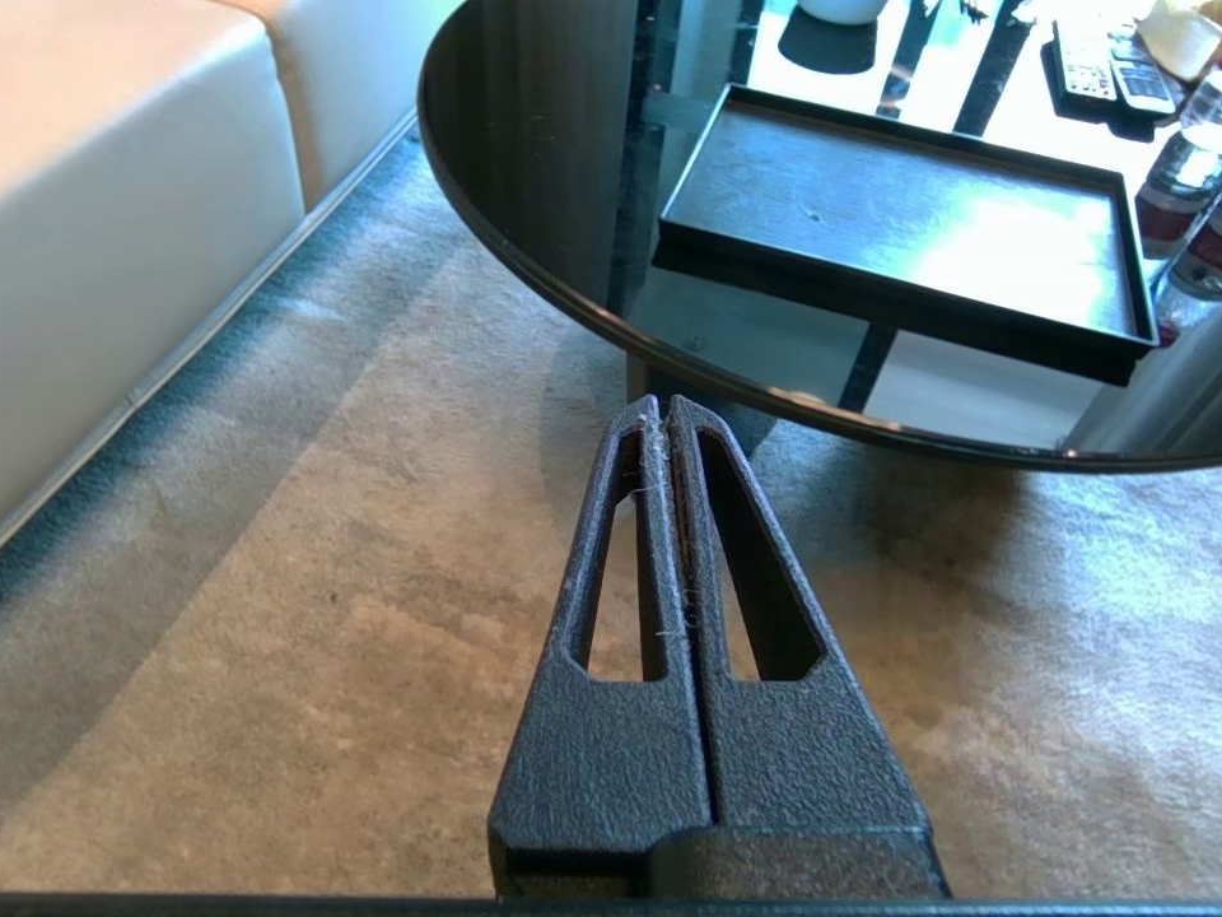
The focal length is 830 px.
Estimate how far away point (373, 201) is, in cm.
139.1
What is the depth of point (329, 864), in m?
0.747
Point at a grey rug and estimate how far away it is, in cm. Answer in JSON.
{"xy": [199, 708], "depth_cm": 82.7}
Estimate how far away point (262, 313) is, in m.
1.212
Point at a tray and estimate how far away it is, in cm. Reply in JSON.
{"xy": [940, 233], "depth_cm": 65.6}
